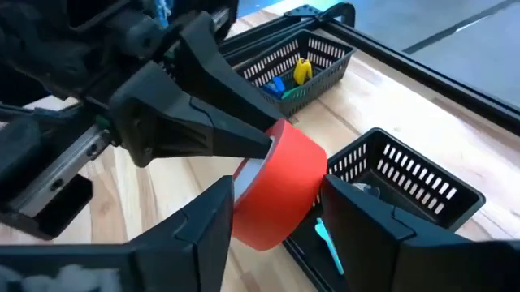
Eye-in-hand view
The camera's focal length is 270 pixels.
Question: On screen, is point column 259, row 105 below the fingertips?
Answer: No.

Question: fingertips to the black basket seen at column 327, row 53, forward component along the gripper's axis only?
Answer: The black basket seen at column 327, row 53: 35.9 cm.

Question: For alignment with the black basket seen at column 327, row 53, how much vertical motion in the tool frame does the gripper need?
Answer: Looks like 4.3 cm up.

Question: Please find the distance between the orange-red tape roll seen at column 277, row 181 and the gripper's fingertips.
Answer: 0.9 cm.

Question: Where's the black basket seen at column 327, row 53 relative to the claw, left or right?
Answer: Hmm, right.

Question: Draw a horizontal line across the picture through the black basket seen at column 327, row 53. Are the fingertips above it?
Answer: No.

